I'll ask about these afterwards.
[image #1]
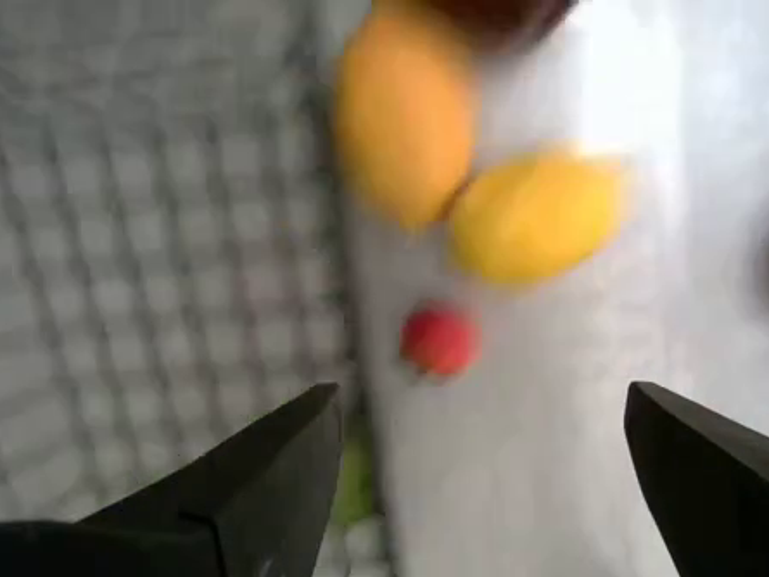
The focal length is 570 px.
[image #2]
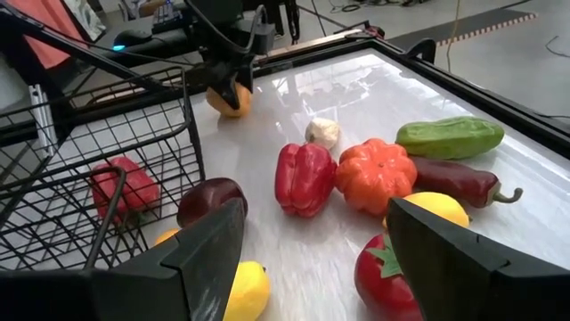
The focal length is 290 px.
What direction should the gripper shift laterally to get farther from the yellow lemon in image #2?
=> left
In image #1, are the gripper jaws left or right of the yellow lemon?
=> left
